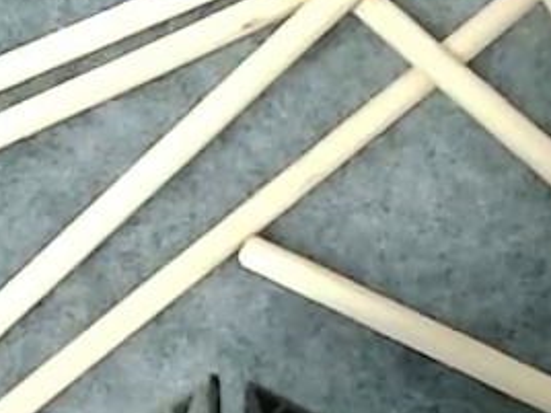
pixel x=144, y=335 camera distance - 16.2 centimeters.
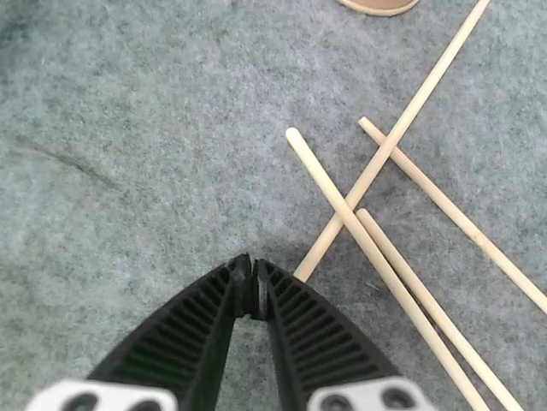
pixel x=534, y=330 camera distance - 18.0 centimeters.
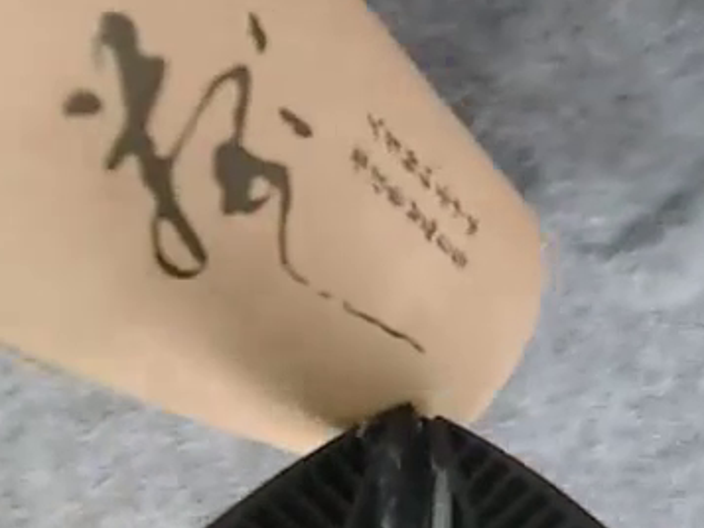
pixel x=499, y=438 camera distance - 18.1 centimeters.
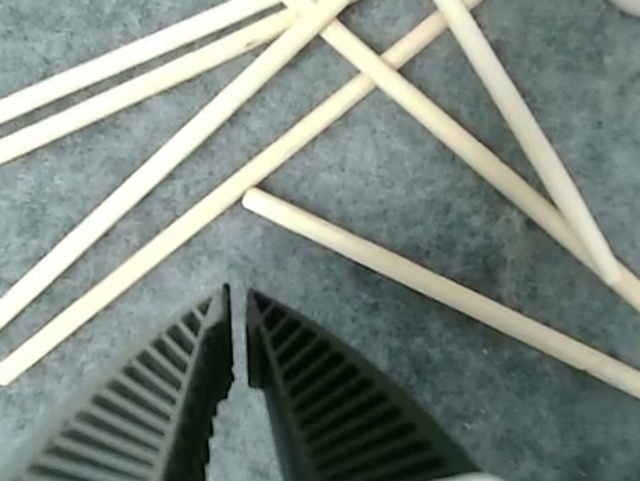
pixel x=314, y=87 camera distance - 16.5 centimeters.
